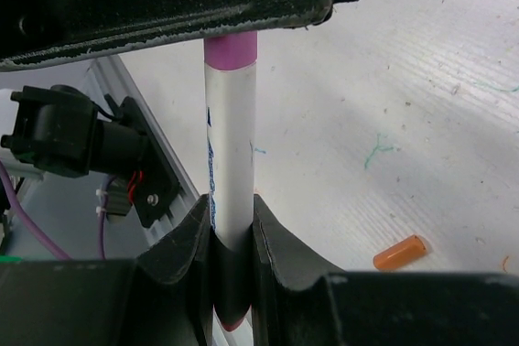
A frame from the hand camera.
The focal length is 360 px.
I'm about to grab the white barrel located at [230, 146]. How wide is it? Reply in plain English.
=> roughly 0.4 inches
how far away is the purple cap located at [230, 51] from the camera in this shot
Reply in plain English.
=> Somewhere near 3.1 inches.
